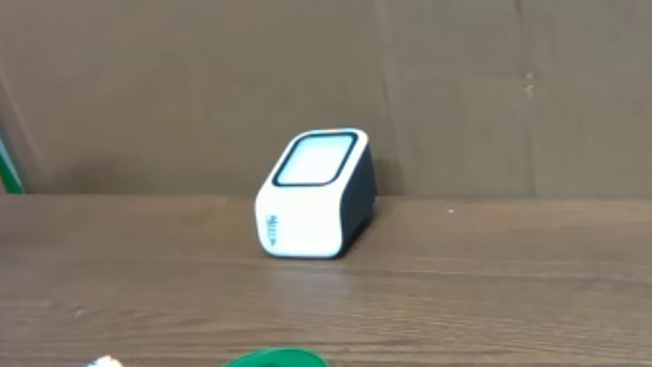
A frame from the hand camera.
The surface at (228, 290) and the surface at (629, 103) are 40.0cm apart.
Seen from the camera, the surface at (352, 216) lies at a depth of 60.2cm.
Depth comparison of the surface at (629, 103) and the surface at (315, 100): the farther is the surface at (315, 100).
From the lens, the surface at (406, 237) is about 59.7cm away.
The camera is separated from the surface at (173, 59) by 80.0cm.
